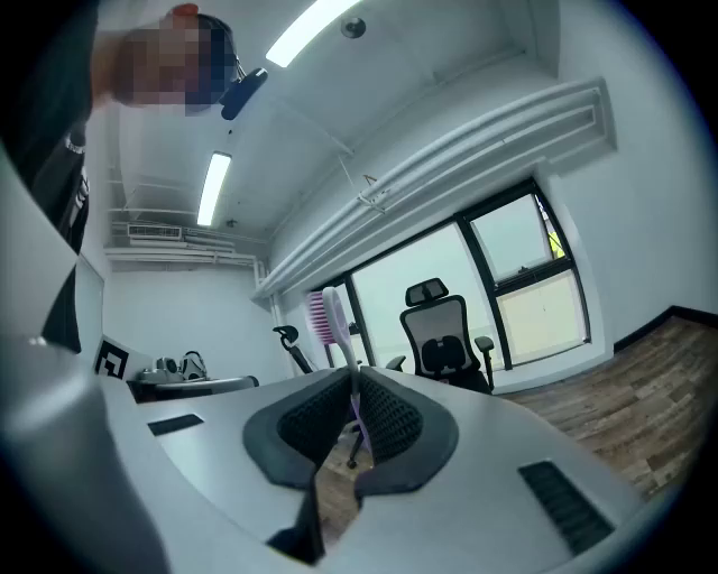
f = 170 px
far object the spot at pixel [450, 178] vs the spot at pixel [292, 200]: The spot at pixel [292, 200].
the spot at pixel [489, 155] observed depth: 1.06 meters.
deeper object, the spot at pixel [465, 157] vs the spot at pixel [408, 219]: The spot at pixel [408, 219].
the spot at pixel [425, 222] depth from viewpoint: 1.66 meters.
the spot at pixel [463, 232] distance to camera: 1.57 meters.
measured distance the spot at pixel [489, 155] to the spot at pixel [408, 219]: 1.01 meters.
